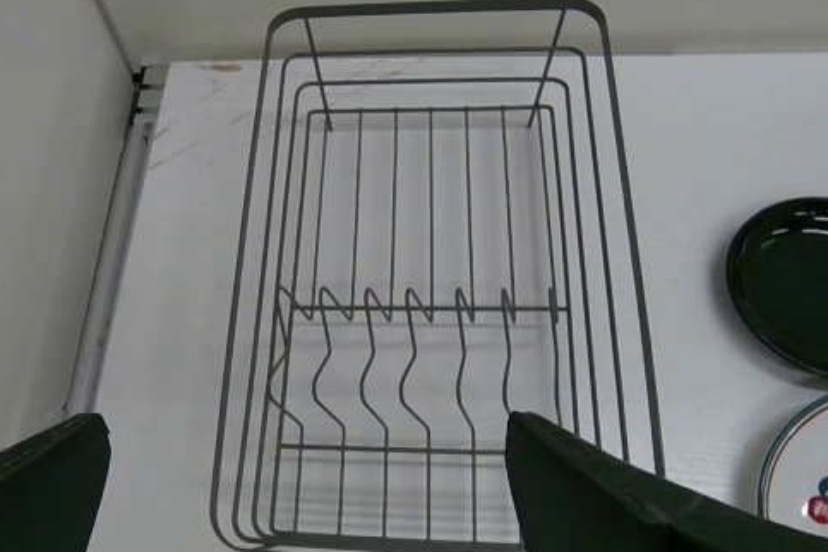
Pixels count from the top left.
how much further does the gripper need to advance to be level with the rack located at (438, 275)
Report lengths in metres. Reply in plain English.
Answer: Depth-wise, along the approach, the rack located at (438, 275) lies in front of the fingers by 0.305 m.
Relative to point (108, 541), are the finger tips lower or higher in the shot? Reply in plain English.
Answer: The finger tips are higher in the shot.
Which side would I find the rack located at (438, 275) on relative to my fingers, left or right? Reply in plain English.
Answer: Aligning the TCP with the rack located at (438, 275) requires a shift to the right.
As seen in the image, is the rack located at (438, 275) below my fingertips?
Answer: No.
